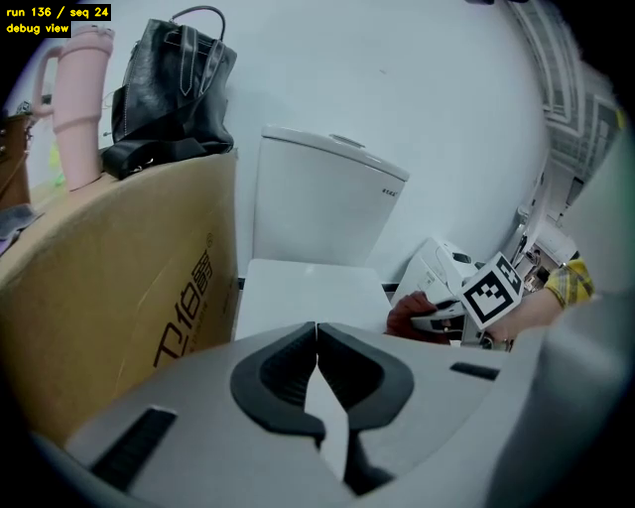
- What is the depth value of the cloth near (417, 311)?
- That's 23.7 centimetres.
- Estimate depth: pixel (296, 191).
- That's 30.2 centimetres.
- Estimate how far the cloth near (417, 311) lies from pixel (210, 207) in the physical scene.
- It's about 47.3 centimetres.
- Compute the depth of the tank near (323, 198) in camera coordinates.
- Its depth is about 32.1 centimetres.
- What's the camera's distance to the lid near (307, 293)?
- It's 31.5 centimetres away.
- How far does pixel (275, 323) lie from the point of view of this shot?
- Looks like 24.8 centimetres.
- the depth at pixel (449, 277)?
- Looks like 56.0 centimetres.
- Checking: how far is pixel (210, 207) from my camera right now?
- It's 28.5 centimetres away.
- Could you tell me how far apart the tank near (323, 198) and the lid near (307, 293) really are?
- 21.0 centimetres
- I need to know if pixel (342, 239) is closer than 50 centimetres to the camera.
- Yes.
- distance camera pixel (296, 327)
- The depth is 9.7 centimetres.
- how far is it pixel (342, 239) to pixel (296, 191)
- They're about 17.6 centimetres apart.
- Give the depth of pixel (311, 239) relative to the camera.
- Around 38.0 centimetres.
